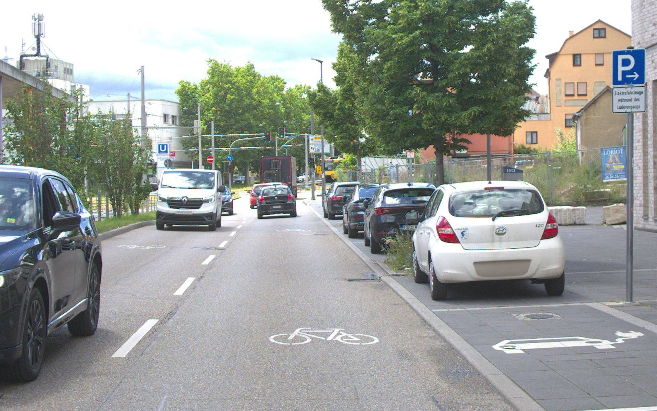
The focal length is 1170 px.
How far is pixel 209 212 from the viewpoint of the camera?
119 ft

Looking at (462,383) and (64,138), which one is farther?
(64,138)

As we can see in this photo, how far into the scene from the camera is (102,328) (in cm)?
1177

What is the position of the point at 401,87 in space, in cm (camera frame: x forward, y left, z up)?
(2011, -130, 193)

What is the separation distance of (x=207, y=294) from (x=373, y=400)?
26.3 feet

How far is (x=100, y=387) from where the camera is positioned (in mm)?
8861

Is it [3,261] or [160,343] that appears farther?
[160,343]

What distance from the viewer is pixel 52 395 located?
8.67m

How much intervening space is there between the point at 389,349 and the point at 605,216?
85.0 ft

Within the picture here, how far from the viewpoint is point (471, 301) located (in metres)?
14.9

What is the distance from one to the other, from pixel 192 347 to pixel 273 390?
2.52 metres

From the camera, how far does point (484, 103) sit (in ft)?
66.5

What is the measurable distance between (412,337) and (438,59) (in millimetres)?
8149

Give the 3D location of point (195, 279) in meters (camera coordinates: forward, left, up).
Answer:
(18.68, 2.09, -1.24)

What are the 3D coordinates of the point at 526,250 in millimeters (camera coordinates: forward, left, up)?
(14535, -2484, -600)

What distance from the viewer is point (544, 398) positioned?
8342mm

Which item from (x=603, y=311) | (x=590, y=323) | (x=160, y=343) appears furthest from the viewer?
(x=603, y=311)

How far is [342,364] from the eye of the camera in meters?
10.2

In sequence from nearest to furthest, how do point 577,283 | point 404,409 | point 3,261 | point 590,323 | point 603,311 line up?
point 404,409 → point 3,261 → point 590,323 → point 603,311 → point 577,283

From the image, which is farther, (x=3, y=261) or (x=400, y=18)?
(x=400, y=18)

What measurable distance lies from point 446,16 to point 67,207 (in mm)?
9522

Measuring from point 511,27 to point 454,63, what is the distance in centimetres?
115

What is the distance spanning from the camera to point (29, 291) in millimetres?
8616
